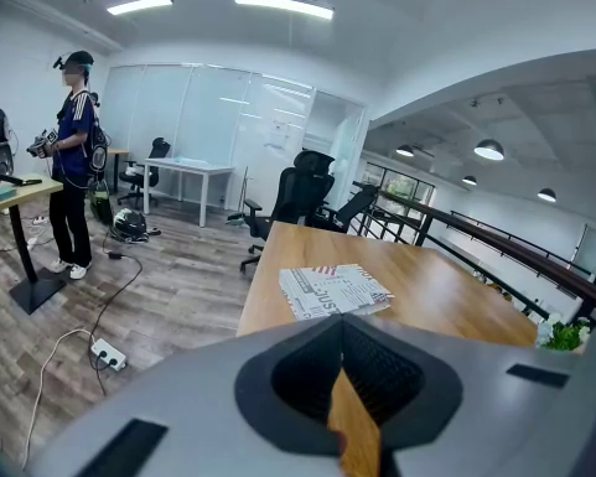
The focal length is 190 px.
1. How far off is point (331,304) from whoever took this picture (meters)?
Around 0.387 m.
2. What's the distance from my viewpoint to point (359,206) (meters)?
Around 2.139 m.
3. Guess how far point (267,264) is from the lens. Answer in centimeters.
Around 55.0 cm.
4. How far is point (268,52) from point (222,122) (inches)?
Around 54.1 in.
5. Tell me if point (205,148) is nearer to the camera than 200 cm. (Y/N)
N.
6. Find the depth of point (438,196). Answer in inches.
Around 191.3 in.
